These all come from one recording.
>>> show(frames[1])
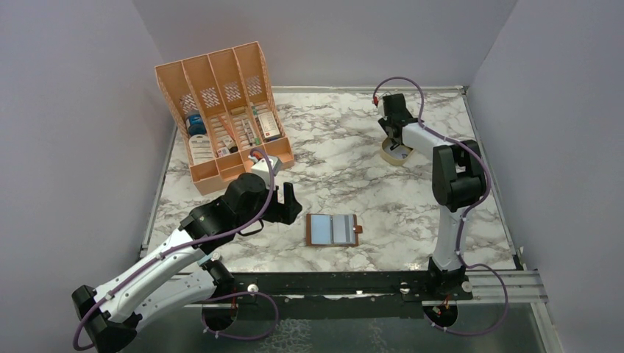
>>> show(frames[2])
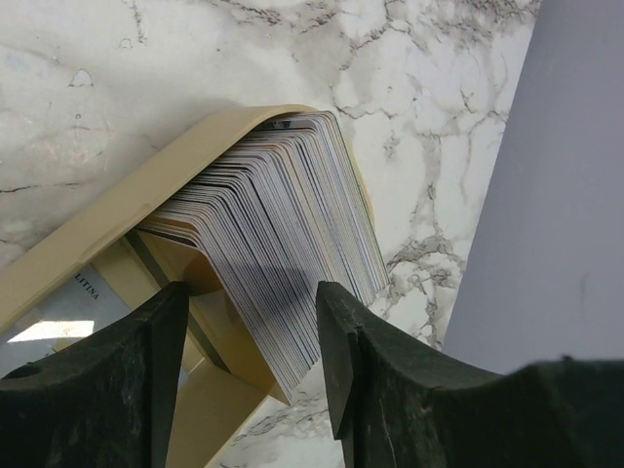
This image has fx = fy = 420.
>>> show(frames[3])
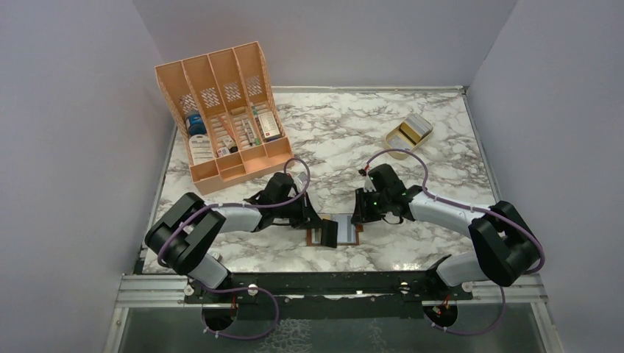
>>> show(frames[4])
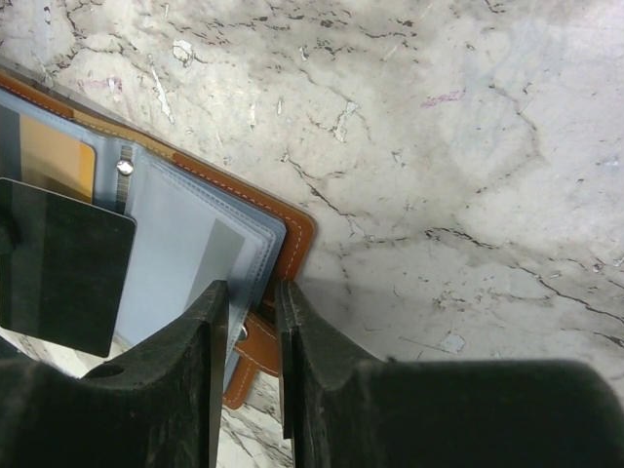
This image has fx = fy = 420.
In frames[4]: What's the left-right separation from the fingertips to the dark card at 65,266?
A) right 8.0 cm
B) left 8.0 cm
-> B
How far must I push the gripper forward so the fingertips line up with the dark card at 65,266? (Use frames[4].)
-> 2.3 cm.
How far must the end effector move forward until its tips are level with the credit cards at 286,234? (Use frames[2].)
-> 1.2 cm.
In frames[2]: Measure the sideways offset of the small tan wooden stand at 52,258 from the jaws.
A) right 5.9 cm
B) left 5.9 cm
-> B
